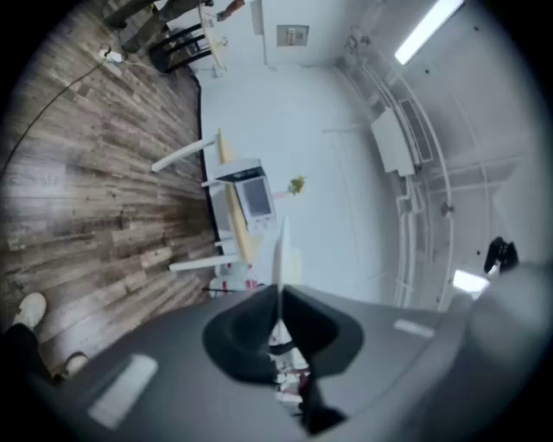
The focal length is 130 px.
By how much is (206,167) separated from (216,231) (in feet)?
3.280

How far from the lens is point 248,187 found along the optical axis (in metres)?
0.913

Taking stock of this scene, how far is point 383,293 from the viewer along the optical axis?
2.000 meters

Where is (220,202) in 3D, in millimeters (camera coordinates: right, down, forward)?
(-827, -257, 1781)

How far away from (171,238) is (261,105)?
2321mm

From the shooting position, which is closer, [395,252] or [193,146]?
[193,146]

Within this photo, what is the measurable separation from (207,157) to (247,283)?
1.904 meters

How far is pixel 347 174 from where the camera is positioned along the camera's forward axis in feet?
6.086

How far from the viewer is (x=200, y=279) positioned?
4.116ft

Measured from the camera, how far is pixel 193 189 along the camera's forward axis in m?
1.485

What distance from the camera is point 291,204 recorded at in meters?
1.864

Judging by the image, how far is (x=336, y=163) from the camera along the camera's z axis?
1.837 metres

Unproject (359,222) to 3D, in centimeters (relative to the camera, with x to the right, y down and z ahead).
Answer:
(131.6, 3.4, 190.3)

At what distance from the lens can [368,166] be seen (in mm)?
1851

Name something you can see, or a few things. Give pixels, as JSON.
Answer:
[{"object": "plate", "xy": [279, 255]}]

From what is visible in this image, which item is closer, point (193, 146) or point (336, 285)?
point (193, 146)

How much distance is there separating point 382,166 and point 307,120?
1.526m
